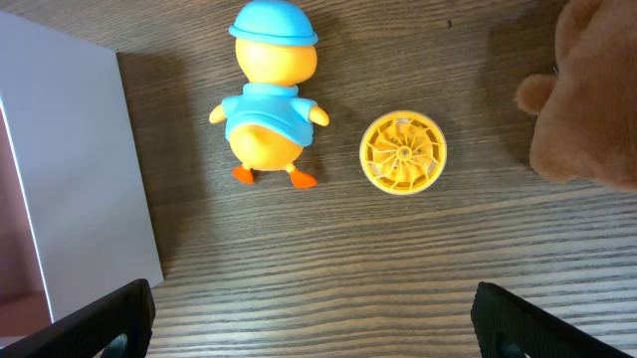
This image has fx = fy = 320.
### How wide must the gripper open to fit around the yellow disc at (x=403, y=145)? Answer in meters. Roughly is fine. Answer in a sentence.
The yellow disc at (x=403, y=145) is approximately 0.05 meters in width.

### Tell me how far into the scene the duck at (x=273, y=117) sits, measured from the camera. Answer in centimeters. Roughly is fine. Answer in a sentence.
The distance from the camera to the duck at (x=273, y=117) is 19 centimeters.

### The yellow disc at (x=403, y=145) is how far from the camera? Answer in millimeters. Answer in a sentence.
The distance between the lens and the yellow disc at (x=403, y=145) is 192 millimeters.

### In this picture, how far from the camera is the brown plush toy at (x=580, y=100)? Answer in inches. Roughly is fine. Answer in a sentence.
In this image, the depth of the brown plush toy at (x=580, y=100) is roughly 6 inches.

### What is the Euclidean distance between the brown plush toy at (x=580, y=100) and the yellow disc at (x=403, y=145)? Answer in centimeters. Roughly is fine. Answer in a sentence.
The brown plush toy at (x=580, y=100) and the yellow disc at (x=403, y=145) are 9 centimeters apart.

